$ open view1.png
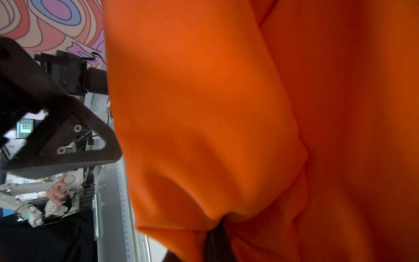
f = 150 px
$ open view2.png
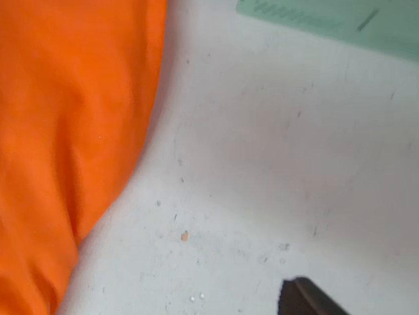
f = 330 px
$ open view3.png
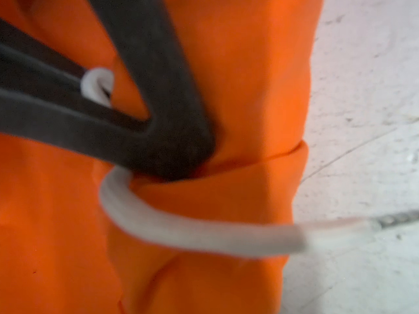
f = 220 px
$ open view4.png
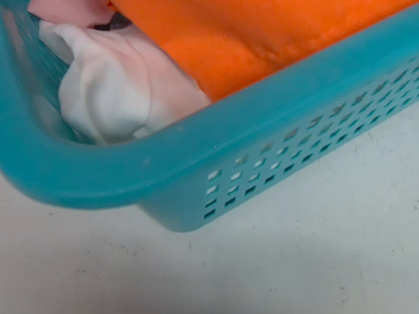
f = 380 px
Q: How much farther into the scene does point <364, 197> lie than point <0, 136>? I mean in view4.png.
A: I'd say 3.4 inches.
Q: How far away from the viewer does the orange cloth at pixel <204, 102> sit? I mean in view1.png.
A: About 2.4 inches.
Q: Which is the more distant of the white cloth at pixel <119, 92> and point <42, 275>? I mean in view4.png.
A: Point <42, 275>, by depth.
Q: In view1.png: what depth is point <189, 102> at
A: Roughly 2.4 inches.
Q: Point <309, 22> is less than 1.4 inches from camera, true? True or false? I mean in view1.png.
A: false
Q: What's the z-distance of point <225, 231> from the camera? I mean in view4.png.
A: Approximately 7.5 inches.
